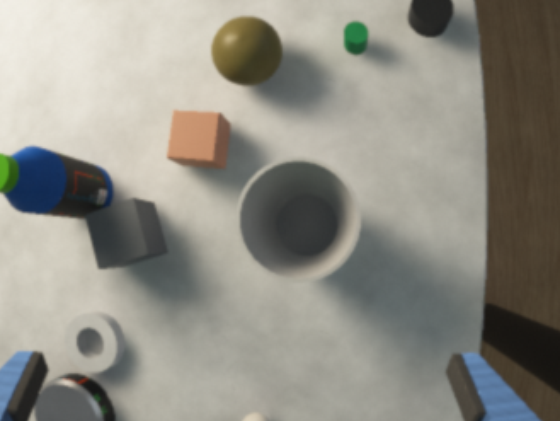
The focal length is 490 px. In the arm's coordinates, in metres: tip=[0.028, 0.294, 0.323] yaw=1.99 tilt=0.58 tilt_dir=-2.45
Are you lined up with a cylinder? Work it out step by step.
Cylinder: at (356, 38)
Going straight down, the gripper lands at: (312, 279)
Offset right in the image: about 0.039 m
Offset up in the image: about 0.208 m
Image right, in the arm's axes = (cos(yaw), sin(yaw)) = (cos(1.99), sin(1.99)) = (-0.407, 0.913)
Image up, in the arm's axes = (-sin(yaw), cos(yaw)) = (-0.913, -0.407)
Move = offset right * image right + offset up * image up = 0.039 * (-0.407, 0.913) + 0.208 * (-0.913, -0.407) = (-0.206, -0.049) m
New position = tip + move = (0.028, 0.294) + (-0.206, -0.049) = (-0.178, 0.245) m
Length of the move = sqrt((-0.206)^2 + (-0.049)^2) = 0.212 m
Lined up (within 0.02 m)? 0.212 >= 0.02, so no
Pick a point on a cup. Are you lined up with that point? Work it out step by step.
Cup: at (298, 219)
Going straight down, the gripper lands at: (312, 279)
Offset right in the image: about -0.018 m
Offset up in the image: about 0.048 m
Image right, in the arm's axes = (cos(yaw), sin(yaw)) = (cos(1.99), sin(1.99)) = (-0.407, 0.913)
Image up, in the arm's axes = (-sin(yaw), cos(yaw)) = (-0.913, -0.407)
Move = offset right * image right + offset up * image up = -0.018 * (-0.407, 0.913) + 0.048 * (-0.913, -0.407) = (-0.036, -0.036) m
New position = tip + move = (0.028, 0.294) + (-0.036, -0.036) = (-0.008, 0.258) m
Length of the move = sqrt((-0.036)^2 + (-0.036)^2) = 0.051 m
Lined up (within 0.02 m)? 0.051 >= 0.02, so no
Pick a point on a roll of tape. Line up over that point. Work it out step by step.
Roll of tape: at (82, 348)
Going straight down, the gripper lands at: (312, 279)
Offset right in the image: about -0.235 m
Offset up in the image: about -0.082 m
Image right, in the arm's axes = (cos(yaw), sin(yaw)) = (cos(1.99), sin(1.99)) = (-0.407, 0.913)
Image up, in the arm's axes = (-sin(yaw), cos(yaw)) = (-0.913, -0.407)
Move = offset right * image right + offset up * image up = -0.235 * (-0.407, 0.913) + (-0.082) * (-0.913, -0.407) = (0.171, -0.181) m
New position = tip + move = (0.028, 0.294) + (0.171, -0.181) = (0.199, 0.113) m
Length of the move = sqrt(0.171^2 + (-0.181)^2) = 0.249 m
Lined up before the move (within 0.02 m)? 0.249 >= 0.02, so no
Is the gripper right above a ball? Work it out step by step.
Ball: at (247, 50)
Going straight down, the gripper lands at: (312, 279)
Offset right in the image: about -0.054 m
Offset up in the image: about 0.187 m
Image right, in the arm's axes = (cos(yaw), sin(yaw)) = (cos(1.99), sin(1.99)) = (-0.407, 0.913)
Image up, in the arm's axes = (-sin(yaw), cos(yaw)) = (-0.913, -0.407)
Move = offset right * image right + offset up * image up = -0.054 * (-0.407, 0.913) + 0.187 * (-0.913, -0.407) = (-0.149, -0.125) m
New position = tip + move = (0.028, 0.294) + (-0.149, -0.125) = (-0.121, 0.169) m
Length of the move = sqrt((-0.149)^2 + (-0.125)^2) = 0.194 m
Lined up (within 0.02 m)? 0.194 >= 0.02, so no
